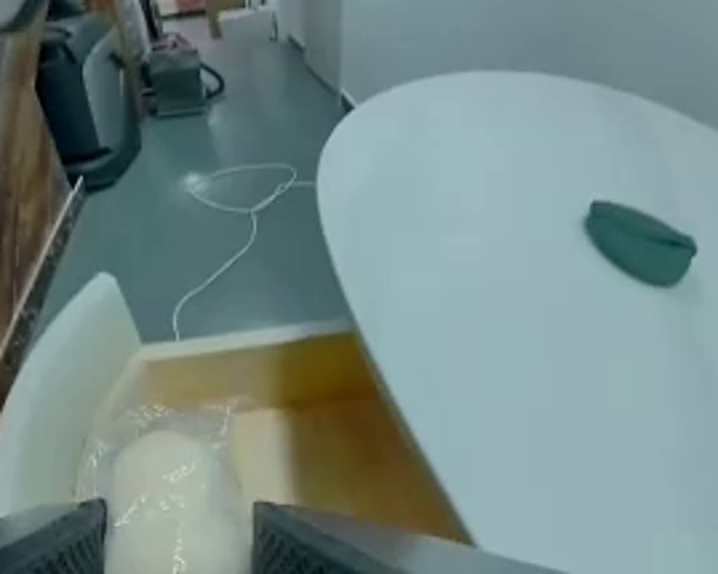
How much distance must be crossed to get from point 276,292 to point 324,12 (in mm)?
2129

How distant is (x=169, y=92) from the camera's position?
207.4 cm

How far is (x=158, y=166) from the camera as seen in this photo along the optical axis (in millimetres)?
1726

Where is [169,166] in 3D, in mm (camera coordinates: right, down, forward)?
(-858, -596, 1736)

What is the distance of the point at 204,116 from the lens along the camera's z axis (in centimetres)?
221.5

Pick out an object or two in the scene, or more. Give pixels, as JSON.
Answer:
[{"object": "pale wrapped bun", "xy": [172, 505]}]

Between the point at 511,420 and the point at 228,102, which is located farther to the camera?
the point at 228,102

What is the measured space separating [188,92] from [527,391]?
253.5cm

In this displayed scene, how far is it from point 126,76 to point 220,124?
60.4 centimetres

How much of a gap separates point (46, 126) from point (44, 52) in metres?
0.313

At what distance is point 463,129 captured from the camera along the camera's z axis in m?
0.290

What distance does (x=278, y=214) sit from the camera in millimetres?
1550

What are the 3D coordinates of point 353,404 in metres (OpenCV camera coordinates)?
(-0.001, 0.110, 0.384)

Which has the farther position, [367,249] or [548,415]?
[367,249]

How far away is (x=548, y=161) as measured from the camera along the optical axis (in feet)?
0.886

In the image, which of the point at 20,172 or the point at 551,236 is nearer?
the point at 551,236

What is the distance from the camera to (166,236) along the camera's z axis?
1366mm

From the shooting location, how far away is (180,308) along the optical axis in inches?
44.66
